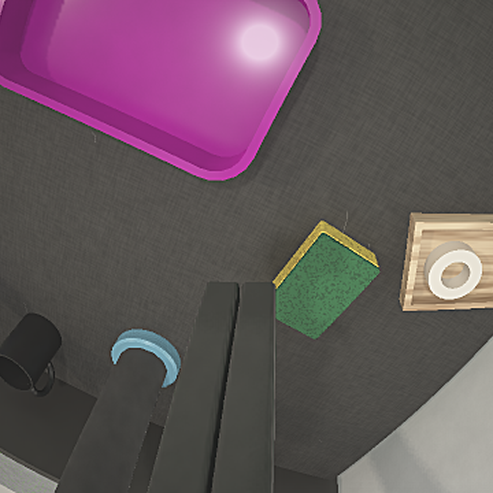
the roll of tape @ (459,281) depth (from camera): 38.3 centimetres
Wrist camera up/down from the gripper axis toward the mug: down
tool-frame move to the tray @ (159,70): 9.5 centimetres left / 7.2 centimetres up / 24.8 centimetres forward
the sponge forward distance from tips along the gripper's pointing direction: 21.8 centimetres
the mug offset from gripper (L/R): 30.4 centimetres left
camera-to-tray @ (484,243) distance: 37.2 centimetres
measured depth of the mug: 41.5 centimetres
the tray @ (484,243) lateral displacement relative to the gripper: 22.2 centimetres right
